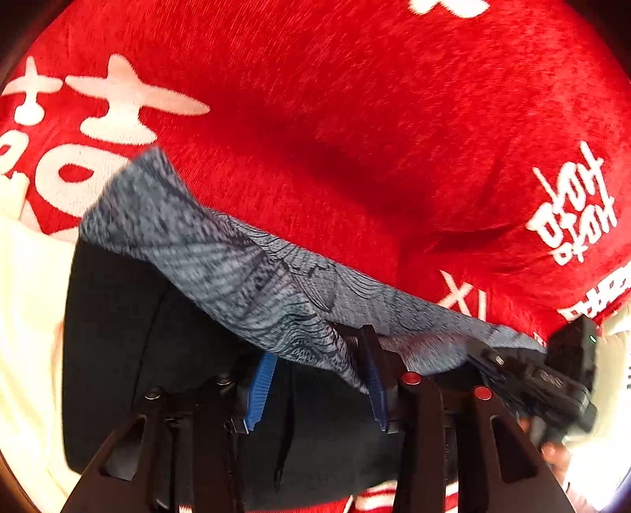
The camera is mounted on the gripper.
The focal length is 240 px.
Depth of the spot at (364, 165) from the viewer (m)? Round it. about 0.17 m
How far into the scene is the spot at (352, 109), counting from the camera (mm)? about 129 mm
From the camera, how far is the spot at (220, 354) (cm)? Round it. about 12 cm
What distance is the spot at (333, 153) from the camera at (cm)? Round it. about 17 cm
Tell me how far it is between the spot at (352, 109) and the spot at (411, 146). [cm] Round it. about 5 cm
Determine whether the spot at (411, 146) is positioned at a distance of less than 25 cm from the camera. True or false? true
